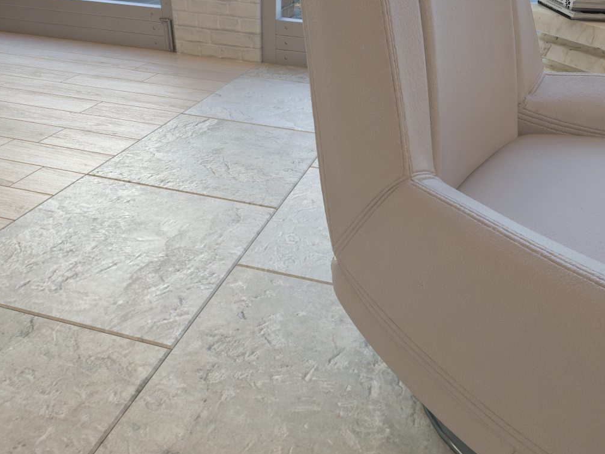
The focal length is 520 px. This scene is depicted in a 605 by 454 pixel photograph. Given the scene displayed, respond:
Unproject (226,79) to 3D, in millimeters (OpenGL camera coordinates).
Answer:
(-401, 766, -2965)

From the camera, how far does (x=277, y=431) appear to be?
0.93m

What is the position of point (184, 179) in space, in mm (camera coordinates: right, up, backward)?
(-406, 159, -1867)

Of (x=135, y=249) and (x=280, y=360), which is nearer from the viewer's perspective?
(x=280, y=360)

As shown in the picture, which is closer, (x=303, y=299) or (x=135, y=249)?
(x=303, y=299)

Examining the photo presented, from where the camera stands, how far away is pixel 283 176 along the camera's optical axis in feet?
6.32

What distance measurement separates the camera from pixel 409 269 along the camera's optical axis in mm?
650

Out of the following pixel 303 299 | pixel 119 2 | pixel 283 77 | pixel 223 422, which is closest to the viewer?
pixel 223 422

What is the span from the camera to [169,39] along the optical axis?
11.1 feet

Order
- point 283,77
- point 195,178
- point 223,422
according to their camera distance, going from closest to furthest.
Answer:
point 223,422 → point 195,178 → point 283,77

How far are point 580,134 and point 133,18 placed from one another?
118 inches

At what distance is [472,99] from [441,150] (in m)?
0.19

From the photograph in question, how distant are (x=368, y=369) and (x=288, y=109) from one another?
5.64ft

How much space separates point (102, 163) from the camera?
1.96m

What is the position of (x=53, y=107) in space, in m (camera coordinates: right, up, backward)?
(-1.11, 0.52, -2.47)

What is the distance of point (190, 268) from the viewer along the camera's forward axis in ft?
4.56

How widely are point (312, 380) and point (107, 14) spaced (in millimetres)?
3132

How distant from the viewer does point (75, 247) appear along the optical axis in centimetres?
146

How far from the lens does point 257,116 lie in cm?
247

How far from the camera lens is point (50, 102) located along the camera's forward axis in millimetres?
2520

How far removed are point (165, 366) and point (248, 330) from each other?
208 mm

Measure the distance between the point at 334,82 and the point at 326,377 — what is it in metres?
0.60

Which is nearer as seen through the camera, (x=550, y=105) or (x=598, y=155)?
(x=598, y=155)
